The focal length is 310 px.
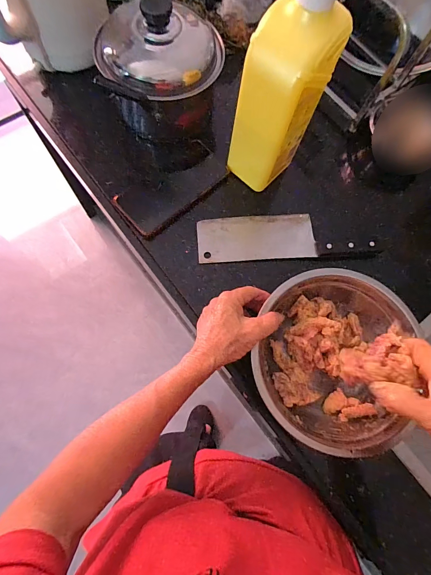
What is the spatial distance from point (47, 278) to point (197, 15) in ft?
3.79

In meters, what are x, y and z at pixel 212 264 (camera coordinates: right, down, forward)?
(-0.004, -0.032, 0.441)

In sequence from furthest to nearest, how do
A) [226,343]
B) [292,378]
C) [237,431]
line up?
[237,431]
[292,378]
[226,343]

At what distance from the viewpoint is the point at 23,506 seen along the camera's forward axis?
244 mm

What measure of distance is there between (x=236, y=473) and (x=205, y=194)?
378 mm

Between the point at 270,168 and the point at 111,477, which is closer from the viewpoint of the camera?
the point at 111,477

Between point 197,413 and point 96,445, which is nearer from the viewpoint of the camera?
point 96,445

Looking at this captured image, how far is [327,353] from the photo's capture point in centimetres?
39.4

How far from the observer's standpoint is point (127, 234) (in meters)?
0.45

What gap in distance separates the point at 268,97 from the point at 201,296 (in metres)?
0.25

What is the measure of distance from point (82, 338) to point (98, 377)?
16.4cm

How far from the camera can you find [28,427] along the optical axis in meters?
1.11

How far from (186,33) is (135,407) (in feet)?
1.52

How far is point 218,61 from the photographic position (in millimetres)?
439

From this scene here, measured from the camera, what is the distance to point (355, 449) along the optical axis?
33.6 cm

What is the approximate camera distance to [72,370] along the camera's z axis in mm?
1178

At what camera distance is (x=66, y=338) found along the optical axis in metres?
1.21

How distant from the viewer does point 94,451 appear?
273mm

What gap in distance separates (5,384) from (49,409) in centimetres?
19.1

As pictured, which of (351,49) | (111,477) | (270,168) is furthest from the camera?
(351,49)

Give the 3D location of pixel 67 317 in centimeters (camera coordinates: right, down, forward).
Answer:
(-58.7, 12.0, 124.8)

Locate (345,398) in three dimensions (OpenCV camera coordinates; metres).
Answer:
(0.161, 0.137, 0.390)
